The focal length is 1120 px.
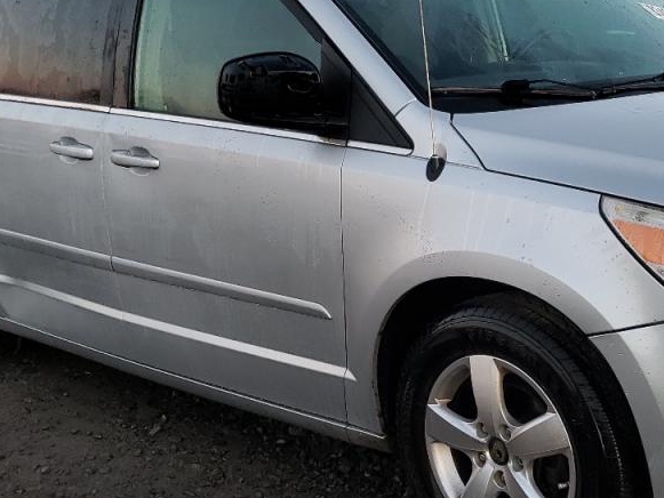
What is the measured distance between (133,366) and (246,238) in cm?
88

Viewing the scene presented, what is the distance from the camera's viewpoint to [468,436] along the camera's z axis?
276 cm

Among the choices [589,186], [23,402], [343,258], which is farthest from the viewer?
[23,402]

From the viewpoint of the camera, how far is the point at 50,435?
13.6ft

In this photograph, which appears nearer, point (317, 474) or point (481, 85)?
point (481, 85)

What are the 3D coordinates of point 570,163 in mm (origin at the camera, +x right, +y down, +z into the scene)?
(548, -197, 2530)

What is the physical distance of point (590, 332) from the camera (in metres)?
2.38

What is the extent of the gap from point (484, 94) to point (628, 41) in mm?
825

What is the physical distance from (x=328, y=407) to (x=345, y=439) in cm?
11

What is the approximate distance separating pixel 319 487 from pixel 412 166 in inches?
48.3

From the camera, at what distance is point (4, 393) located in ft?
15.2

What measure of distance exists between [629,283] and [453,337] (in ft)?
1.74

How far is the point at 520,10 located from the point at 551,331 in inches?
53.5

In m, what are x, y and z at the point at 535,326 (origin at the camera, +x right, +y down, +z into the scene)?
(0.46, 0.18, 2.51)

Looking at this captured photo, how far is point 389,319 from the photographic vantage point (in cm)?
290

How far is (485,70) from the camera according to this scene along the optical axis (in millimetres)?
3097

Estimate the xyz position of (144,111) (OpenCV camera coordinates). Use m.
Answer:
(-0.58, -0.43, 3.61)

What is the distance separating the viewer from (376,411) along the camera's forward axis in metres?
3.05

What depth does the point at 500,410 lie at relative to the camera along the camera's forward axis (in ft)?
8.72

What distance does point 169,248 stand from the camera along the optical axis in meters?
3.51

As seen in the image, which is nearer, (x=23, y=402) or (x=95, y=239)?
(x=95, y=239)

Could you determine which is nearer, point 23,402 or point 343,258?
point 343,258

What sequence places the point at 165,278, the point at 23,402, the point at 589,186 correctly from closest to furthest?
the point at 589,186, the point at 165,278, the point at 23,402
